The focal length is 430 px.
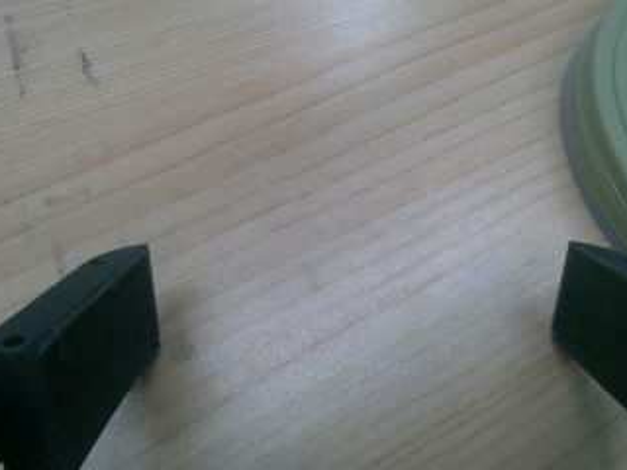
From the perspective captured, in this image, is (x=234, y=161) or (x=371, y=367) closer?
(x=371, y=367)

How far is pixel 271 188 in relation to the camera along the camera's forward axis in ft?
0.388

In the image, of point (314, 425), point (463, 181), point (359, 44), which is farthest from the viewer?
point (359, 44)

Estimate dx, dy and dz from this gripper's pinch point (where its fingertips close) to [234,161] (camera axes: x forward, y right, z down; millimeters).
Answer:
(9, -31, -29)

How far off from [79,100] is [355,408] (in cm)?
12.2

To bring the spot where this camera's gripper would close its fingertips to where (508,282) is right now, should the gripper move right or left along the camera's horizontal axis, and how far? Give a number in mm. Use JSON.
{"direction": "right", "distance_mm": 40}

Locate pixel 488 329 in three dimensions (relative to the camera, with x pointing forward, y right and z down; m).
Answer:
(0.101, 0.042, 0.023)

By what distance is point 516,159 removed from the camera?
0.123 metres

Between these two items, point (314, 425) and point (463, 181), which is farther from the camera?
point (463, 181)

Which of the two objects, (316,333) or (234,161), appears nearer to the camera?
(316,333)

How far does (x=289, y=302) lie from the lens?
0.343 feet

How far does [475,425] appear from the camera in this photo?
0.092 m

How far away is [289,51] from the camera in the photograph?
0.142 meters

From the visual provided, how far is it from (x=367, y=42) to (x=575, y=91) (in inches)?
2.60

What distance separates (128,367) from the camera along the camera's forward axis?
0.251 ft

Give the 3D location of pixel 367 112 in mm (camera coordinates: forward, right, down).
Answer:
(130, 16, -37)

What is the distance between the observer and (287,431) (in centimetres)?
9.2

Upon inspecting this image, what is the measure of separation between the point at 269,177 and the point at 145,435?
0.070 meters

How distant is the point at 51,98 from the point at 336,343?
0.382ft

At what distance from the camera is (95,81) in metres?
0.136

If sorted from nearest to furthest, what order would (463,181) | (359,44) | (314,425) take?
(314,425) < (463,181) < (359,44)

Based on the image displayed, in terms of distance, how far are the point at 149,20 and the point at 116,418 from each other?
5.12 inches

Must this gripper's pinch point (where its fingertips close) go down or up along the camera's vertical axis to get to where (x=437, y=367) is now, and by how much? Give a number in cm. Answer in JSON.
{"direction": "down", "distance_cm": 2.3}

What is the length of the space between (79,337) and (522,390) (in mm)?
90

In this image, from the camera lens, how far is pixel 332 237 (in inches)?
4.40

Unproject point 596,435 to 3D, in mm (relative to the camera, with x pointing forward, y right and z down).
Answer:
(91, 61, 43)

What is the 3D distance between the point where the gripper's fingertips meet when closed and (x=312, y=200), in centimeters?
1.9
